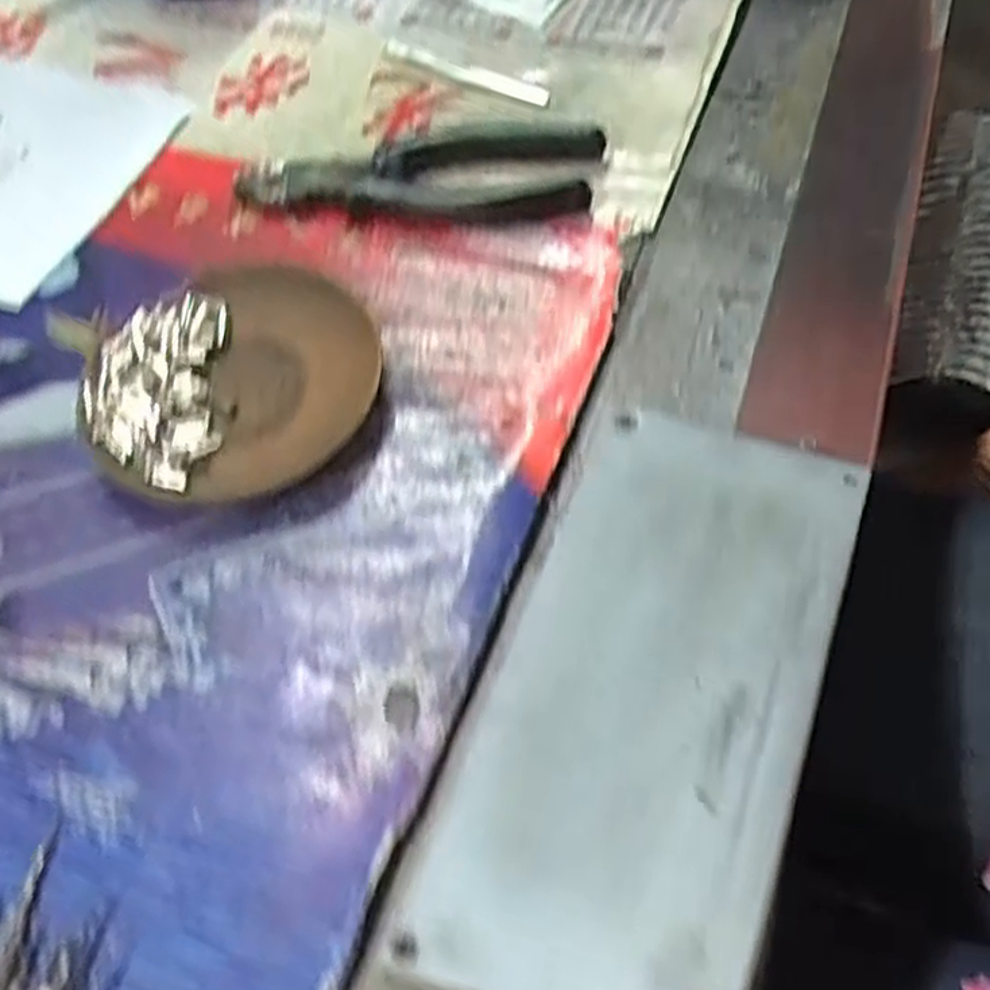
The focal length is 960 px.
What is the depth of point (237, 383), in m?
0.37
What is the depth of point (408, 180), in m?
0.43
